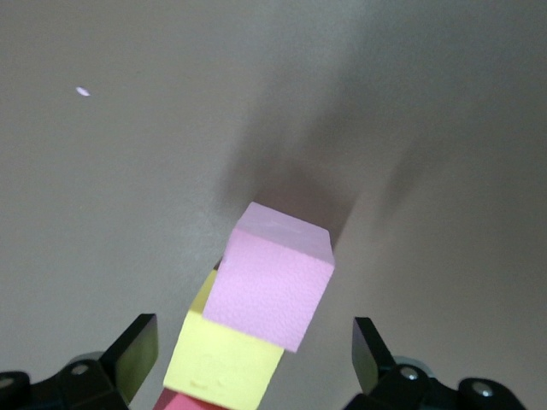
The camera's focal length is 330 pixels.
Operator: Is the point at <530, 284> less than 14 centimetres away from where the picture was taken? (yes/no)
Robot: no
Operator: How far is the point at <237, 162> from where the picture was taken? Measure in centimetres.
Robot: 23.4 centimetres
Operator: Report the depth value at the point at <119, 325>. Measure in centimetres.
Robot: 27.1 centimetres
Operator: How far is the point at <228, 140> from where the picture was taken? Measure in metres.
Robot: 0.231 metres
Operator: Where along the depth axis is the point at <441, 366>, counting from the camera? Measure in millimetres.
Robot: 260 millimetres
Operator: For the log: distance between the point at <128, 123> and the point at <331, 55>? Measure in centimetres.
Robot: 14.7 centimetres
